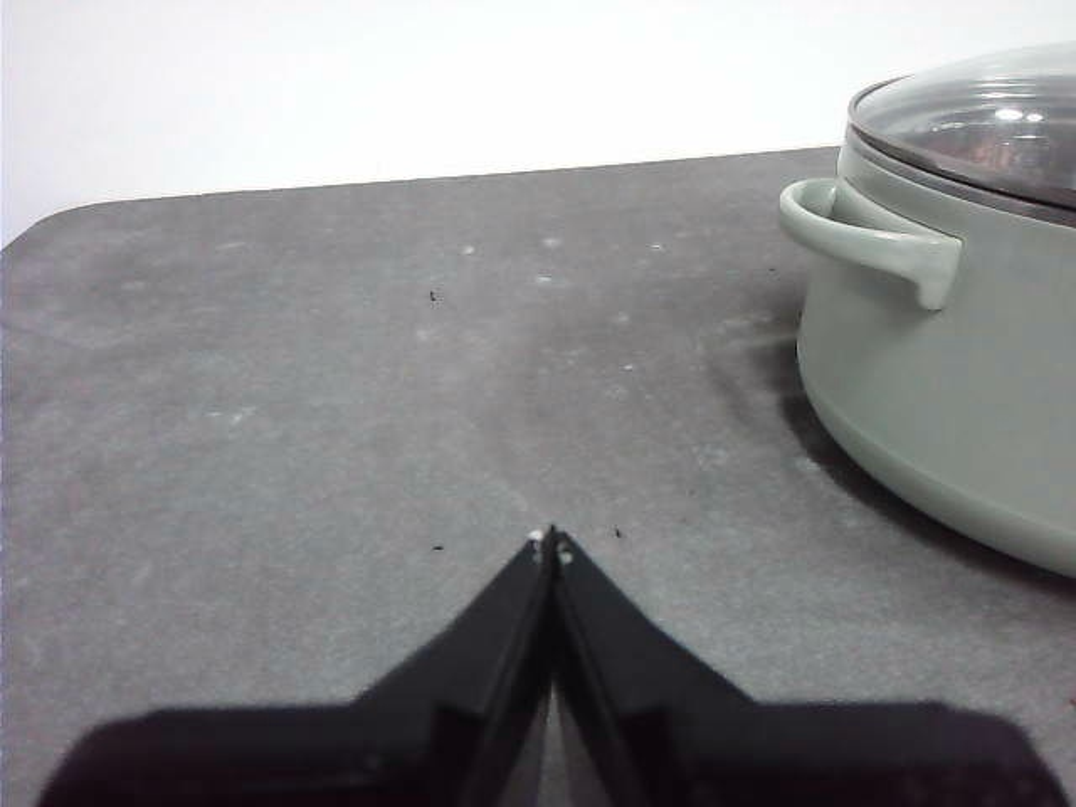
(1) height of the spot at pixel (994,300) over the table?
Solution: About 11 centimeters
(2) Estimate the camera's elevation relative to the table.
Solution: About 22 centimeters
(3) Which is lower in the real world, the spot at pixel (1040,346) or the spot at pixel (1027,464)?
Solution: The spot at pixel (1027,464)
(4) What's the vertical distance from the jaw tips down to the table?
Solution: About 12 centimeters
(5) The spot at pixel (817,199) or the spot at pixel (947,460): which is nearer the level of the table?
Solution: The spot at pixel (947,460)
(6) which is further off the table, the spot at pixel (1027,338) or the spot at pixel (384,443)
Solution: The spot at pixel (1027,338)
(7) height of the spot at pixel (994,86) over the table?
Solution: About 14 centimeters
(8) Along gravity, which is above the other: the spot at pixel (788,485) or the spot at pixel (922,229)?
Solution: The spot at pixel (922,229)
